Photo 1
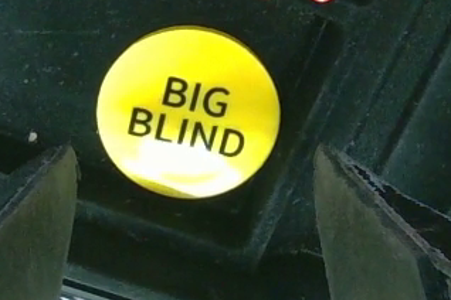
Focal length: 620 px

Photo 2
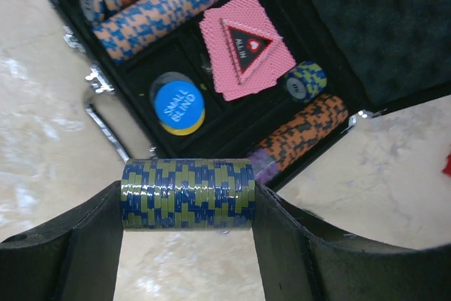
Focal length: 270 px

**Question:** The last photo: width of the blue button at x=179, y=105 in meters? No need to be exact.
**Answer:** 0.05 m

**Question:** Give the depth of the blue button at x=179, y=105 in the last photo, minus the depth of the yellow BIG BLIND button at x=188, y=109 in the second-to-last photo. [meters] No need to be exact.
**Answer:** 0.12 m

